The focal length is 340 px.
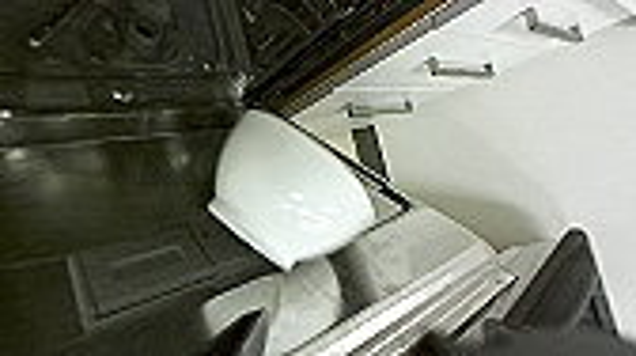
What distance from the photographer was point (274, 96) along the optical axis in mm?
804

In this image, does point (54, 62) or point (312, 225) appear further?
point (54, 62)

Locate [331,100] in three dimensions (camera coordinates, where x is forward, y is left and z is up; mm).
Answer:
(762, -30, 172)

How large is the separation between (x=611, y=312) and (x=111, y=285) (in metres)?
1.064

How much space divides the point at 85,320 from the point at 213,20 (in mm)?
737

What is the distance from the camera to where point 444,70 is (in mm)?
704

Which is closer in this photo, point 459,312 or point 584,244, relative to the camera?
point 459,312

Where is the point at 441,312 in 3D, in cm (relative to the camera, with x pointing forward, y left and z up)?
(35.7, -12.8, -14.0)

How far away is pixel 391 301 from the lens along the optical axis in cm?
32.8

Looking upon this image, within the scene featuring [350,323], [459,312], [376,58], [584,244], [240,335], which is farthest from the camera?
[584,244]

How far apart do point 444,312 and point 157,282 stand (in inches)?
11.20

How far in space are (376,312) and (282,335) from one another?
0.298 feet

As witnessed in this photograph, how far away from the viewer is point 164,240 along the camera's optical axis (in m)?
0.342

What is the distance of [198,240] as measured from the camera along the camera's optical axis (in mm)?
353

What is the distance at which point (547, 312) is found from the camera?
0.560 m

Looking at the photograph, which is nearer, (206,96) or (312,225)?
(312,225)

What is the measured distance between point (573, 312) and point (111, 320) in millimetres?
661

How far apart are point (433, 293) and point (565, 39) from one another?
0.620 metres

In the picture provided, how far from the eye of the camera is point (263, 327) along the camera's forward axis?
0.344 feet

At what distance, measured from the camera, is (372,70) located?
645mm

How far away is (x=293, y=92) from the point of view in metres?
0.771

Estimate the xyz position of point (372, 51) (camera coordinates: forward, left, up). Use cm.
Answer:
(60.8, -9.7, 22.5)

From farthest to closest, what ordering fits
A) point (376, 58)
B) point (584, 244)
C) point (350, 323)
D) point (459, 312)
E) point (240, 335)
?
point (584, 244) → point (376, 58) → point (459, 312) → point (350, 323) → point (240, 335)
